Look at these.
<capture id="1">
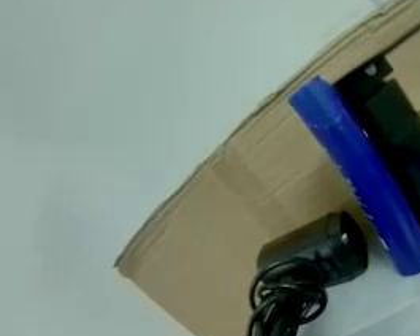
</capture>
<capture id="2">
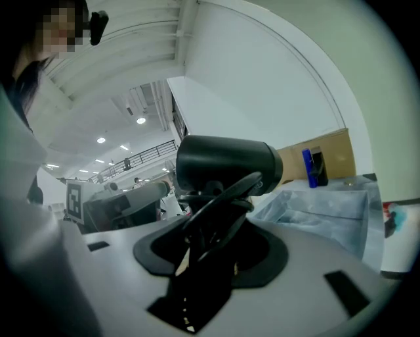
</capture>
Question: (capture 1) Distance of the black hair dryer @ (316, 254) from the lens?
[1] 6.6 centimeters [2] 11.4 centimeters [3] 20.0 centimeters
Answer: 3

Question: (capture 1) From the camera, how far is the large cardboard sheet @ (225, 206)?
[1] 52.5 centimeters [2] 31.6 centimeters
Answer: 2

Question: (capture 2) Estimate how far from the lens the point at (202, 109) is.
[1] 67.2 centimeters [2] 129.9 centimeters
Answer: 2

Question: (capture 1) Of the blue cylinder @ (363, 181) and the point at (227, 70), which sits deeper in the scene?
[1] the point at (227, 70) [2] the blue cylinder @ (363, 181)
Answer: 1

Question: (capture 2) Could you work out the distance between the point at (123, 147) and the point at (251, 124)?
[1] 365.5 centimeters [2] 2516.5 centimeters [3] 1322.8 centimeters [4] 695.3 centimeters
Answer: 4

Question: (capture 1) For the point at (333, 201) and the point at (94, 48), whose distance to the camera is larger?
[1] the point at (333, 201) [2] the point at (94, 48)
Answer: 2

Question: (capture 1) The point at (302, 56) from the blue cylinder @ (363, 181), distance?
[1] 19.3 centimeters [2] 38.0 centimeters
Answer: 1

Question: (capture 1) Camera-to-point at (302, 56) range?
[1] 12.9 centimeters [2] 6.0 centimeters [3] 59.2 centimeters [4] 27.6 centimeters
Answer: 4

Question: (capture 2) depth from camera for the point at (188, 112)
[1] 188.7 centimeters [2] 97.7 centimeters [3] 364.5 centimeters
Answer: 1

